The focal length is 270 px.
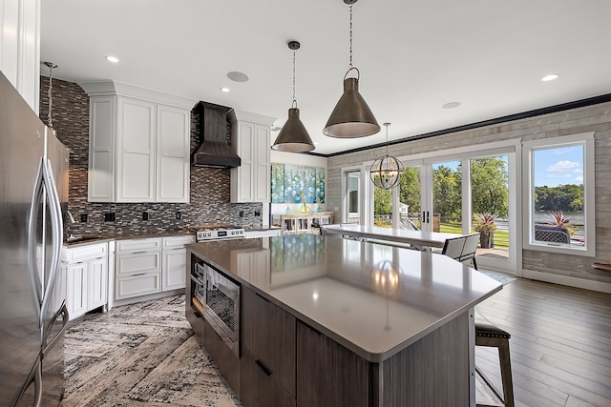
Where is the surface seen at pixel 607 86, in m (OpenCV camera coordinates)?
(3.85, -1.50, 3.48)

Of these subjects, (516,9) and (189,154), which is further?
(189,154)

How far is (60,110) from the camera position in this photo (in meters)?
3.38

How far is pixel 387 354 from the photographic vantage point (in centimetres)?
71

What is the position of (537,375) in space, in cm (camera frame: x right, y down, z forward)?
(168, 125, 198)

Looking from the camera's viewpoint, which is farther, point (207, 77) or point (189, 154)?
point (189, 154)

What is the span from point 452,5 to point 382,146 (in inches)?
187

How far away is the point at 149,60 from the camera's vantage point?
2928 millimetres

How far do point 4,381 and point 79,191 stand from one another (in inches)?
137

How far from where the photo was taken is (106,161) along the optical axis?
3.49 m

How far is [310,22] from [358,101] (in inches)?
39.1

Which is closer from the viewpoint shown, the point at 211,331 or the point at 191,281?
the point at 211,331

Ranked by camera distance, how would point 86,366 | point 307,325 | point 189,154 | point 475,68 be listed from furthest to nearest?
point 189,154, point 475,68, point 86,366, point 307,325

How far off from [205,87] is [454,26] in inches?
114

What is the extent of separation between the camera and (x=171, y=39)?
2541 millimetres

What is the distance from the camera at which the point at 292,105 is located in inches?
150

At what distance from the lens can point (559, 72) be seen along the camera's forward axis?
312 centimetres

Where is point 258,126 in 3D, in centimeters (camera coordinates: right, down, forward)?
(-82, -134, 473)

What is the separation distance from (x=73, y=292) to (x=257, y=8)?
318 centimetres

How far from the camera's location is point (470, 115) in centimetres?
465

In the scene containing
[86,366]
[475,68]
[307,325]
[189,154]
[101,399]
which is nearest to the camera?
[307,325]

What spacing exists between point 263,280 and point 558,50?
3549 millimetres

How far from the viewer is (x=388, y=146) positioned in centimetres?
658
